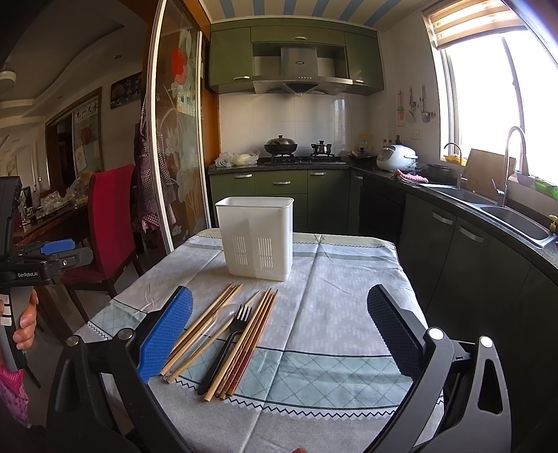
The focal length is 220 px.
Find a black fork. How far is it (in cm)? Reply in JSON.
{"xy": [239, 323], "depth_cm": 31.6}
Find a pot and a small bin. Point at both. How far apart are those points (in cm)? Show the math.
Pot: pixel (278, 147), depth ~ 188.6 cm
Small bin: pixel (256, 225), depth ~ 38.6 cm
Difference in the image plane ~ 75.9 cm
Depth difference = 188.6 - 38.6 = 150.0 cm
Total distance = sqrt(difference in the image plane**2 + depth difference**2) = sqrt(75.9**2 + 150.0**2) = 168.1 cm
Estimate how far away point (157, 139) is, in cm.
91.7
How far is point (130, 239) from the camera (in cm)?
118.4
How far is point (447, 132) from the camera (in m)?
1.130
